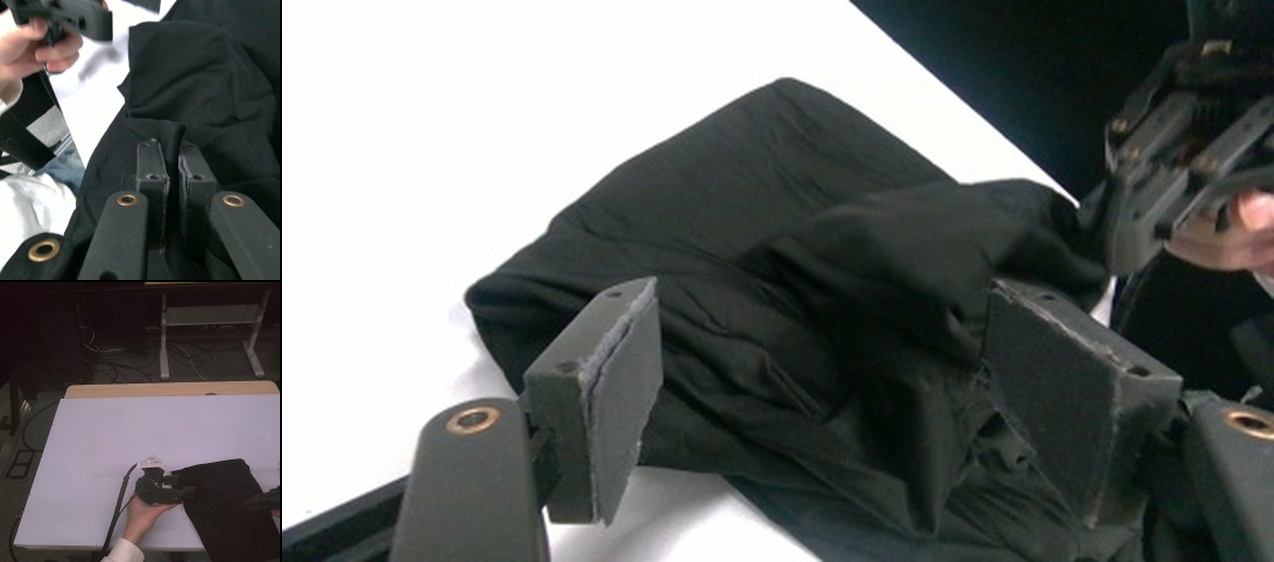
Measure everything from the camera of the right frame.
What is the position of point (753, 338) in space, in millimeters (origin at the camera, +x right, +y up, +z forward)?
(-8, -18, 159)

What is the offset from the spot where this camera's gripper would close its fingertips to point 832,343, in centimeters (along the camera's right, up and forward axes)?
(0.9, -1.4, 6.0)

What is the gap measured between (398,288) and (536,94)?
3.59 inches

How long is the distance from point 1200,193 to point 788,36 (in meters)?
0.235

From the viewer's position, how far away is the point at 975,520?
0.537ft

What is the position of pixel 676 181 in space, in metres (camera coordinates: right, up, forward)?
(-0.037, 0.037, 0.186)

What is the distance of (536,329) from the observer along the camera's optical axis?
0.112 metres

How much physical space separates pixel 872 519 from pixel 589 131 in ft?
0.521

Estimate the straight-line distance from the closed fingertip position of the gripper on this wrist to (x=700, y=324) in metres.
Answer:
0.050

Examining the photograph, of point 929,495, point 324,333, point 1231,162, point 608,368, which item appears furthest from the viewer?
point 1231,162

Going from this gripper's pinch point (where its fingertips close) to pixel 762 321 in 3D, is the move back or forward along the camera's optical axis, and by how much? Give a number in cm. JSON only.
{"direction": "forward", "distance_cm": 5.1}

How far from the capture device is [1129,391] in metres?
0.065

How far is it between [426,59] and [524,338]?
118mm

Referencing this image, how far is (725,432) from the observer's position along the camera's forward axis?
0.138 meters

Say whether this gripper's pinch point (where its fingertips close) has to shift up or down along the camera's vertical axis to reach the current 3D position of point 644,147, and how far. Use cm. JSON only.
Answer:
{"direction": "up", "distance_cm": 5.9}

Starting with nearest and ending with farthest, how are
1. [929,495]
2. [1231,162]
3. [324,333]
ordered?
[324,333], [929,495], [1231,162]

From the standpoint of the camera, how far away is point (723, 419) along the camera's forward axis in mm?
140

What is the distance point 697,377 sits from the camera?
139mm

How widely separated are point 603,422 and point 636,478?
61 millimetres

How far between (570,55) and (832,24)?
0.229 m

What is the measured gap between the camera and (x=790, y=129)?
0.245 metres

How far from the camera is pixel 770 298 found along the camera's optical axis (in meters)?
0.173

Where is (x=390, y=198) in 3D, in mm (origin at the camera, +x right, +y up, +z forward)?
(-102, 22, 132)

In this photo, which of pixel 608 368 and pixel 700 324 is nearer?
pixel 608 368

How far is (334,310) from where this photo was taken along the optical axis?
110 millimetres

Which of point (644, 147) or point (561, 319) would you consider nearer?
point (561, 319)

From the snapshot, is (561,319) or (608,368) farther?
(561,319)
